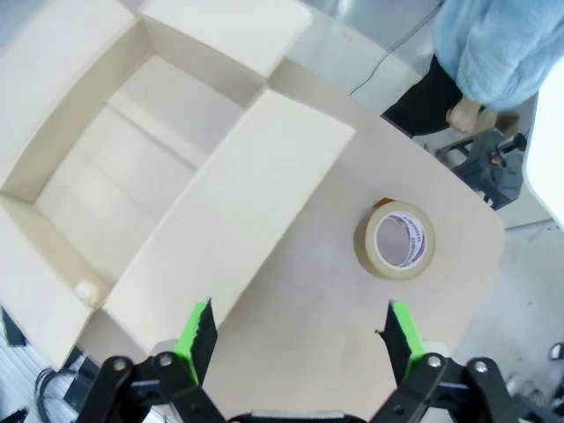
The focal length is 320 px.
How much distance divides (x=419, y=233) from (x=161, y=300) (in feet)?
1.186

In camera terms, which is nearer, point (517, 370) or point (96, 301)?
point (96, 301)

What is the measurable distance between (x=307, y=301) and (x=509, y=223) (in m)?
1.586

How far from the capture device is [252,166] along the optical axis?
356mm

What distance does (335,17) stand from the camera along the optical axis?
1554 millimetres

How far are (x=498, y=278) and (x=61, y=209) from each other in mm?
1772

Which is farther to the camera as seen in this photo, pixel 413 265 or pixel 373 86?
pixel 373 86

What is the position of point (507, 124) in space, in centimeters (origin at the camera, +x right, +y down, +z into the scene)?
(120.8, -50.8, 133.1)

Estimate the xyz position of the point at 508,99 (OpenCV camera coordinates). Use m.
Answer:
(0.558, -0.297, 0.595)

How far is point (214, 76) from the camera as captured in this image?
43.3cm

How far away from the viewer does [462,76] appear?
1.908 ft

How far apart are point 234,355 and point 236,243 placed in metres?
0.192

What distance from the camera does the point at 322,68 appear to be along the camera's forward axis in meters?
1.476

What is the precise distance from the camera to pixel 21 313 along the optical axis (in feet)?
1.005

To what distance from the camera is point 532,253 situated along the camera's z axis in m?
1.389

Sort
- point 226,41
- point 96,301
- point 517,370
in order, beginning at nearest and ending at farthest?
point 96,301 < point 226,41 < point 517,370

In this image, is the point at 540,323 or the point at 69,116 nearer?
the point at 69,116

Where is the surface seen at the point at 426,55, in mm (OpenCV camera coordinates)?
(864, -982, 1577)

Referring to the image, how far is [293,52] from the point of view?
4.846 ft

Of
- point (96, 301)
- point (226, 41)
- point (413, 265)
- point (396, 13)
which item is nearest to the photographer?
point (96, 301)

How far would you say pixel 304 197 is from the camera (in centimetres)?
31.9

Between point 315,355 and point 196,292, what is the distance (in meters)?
0.210

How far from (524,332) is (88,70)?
6.865 ft
